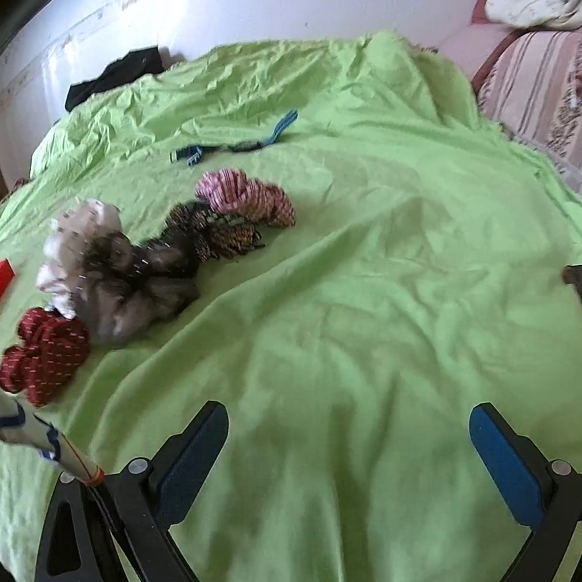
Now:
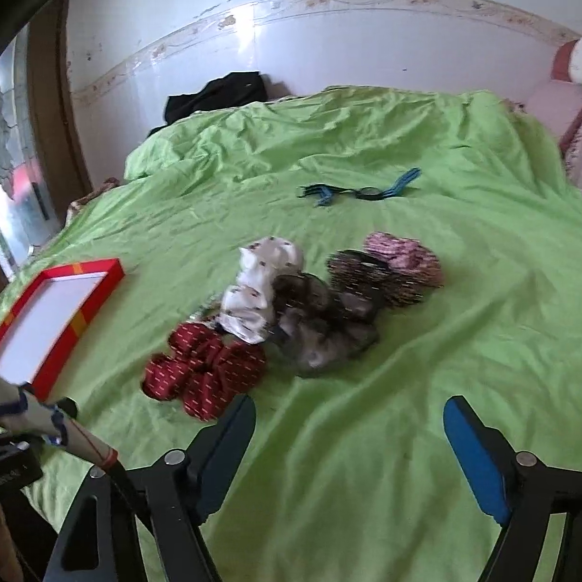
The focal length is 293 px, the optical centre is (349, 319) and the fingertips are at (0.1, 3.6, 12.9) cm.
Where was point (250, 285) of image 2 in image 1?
[53, 255]
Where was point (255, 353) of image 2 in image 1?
[75, 329]
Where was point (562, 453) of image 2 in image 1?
[448, 434]
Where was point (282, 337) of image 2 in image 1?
[81, 306]
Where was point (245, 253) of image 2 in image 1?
[53, 223]
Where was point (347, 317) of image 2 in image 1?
[143, 272]
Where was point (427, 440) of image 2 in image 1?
[236, 421]
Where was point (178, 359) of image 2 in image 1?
[22, 348]
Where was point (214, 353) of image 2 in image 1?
[46, 335]
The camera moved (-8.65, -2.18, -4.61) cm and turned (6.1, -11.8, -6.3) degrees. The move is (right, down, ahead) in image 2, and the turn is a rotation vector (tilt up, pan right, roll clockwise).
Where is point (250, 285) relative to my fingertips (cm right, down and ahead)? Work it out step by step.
Match in image 1: (53, 255)
Lens distortion: too large to triangulate
Estimated depth ≈ 19.4 cm
Right of the camera ≈ -6.8 cm
Down from the camera ≈ -2.4 cm
From the fingertips = (right, down, depth) - fingertips = (-6.8, -2.4, 19.4) - (0.1, 3.6, 12.9) = (-6.9, -6.0, 6.5) cm
Would closing now pinch that exact spot? no
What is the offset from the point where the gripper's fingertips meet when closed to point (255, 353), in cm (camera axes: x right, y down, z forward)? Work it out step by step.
Match in image 1: (75, 329)
Lens distortion: too large to triangulate
Estimated depth ≈ 21.6 cm
Right of the camera ≈ -7.3 cm
Down from the camera ≈ 2.6 cm
From the fingertips = (right, down, depth) - fingertips = (-7.3, 2.6, 21.6) - (0.1, 3.6, 12.9) = (-7.4, -1.0, 8.7) cm
Would closing now pinch that exact spot? no
